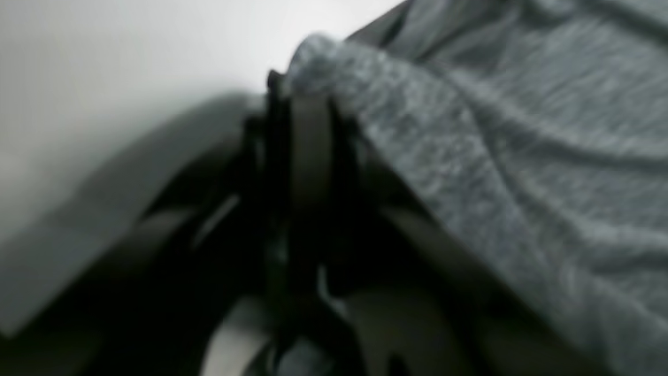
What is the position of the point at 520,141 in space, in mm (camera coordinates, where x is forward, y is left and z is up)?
(235, -87, 23)

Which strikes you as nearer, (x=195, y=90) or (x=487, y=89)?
(x=195, y=90)

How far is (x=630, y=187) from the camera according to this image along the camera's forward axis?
0.274m

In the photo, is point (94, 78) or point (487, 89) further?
point (487, 89)

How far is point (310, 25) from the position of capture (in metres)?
0.193

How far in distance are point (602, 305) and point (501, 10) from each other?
149 millimetres

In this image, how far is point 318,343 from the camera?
177 mm

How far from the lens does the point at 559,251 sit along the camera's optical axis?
0.240m

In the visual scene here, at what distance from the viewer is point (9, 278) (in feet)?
0.460

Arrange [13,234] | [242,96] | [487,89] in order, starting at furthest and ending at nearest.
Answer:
1. [487,89]
2. [242,96]
3. [13,234]

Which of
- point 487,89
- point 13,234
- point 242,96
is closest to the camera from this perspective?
point 13,234

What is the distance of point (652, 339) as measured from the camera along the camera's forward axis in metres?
0.262

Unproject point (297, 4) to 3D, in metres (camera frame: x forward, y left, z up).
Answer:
(0.191, 0.015, 0.075)

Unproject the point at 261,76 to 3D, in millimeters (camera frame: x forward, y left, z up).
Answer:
(181, 28, 43)

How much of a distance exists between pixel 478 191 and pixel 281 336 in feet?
0.330

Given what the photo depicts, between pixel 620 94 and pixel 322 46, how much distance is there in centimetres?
18.3

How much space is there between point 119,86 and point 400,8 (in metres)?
0.126

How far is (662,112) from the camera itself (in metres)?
0.290

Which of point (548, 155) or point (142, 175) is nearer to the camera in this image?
point (142, 175)

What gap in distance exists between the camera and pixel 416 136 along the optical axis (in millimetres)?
194

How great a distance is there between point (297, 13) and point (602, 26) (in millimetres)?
177

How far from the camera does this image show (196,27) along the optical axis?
0.171 m

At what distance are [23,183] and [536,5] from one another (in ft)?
0.775
